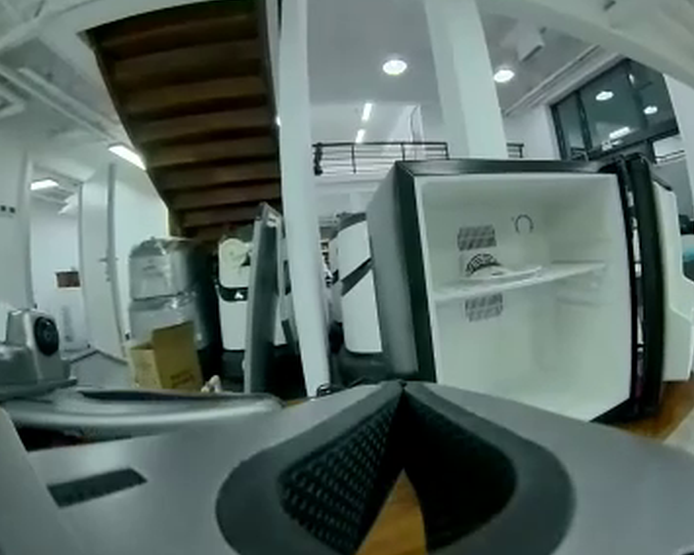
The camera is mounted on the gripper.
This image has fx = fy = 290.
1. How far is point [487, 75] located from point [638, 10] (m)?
2.018 meters
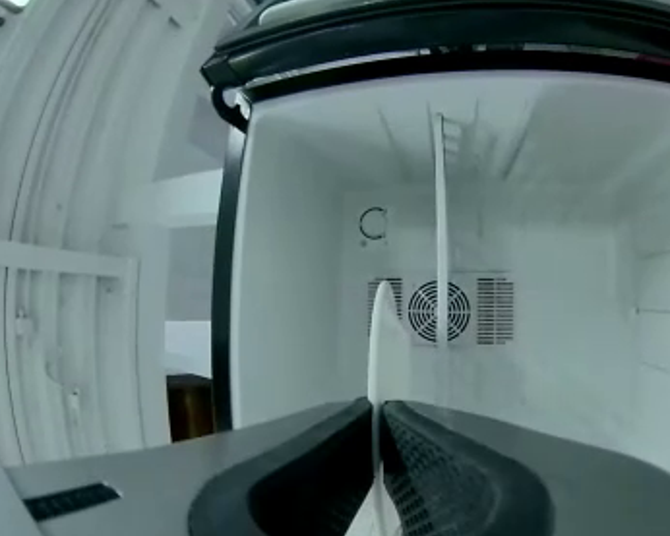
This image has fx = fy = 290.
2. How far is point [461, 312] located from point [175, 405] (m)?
2.576 meters
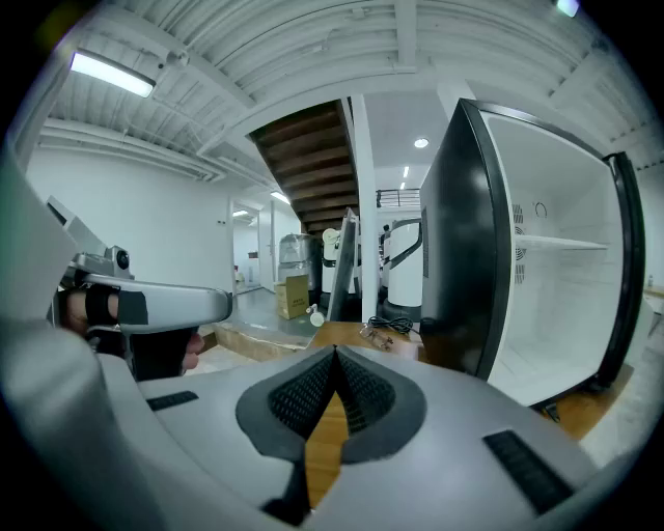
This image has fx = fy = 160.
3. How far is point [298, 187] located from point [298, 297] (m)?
1.967 meters
